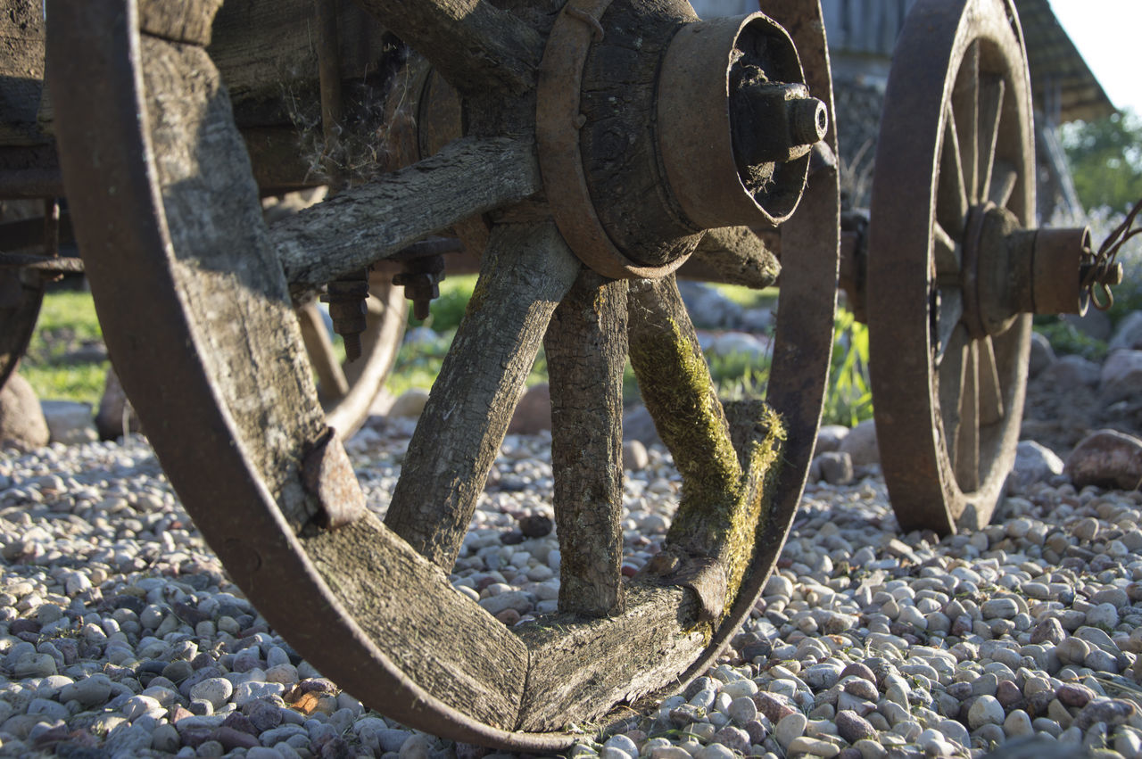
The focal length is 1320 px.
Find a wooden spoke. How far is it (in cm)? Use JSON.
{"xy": [588, 440], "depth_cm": 108.4}
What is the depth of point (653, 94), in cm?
103.0
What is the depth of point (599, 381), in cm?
108.7
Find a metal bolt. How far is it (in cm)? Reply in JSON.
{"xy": [775, 122], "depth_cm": 104.1}
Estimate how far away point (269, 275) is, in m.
0.831
